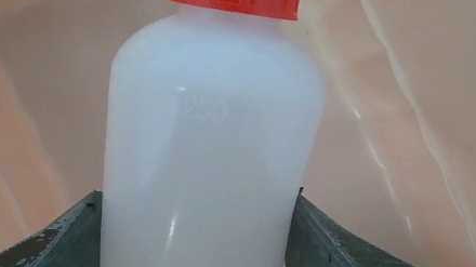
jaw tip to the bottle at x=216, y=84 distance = 5.6 centimetres
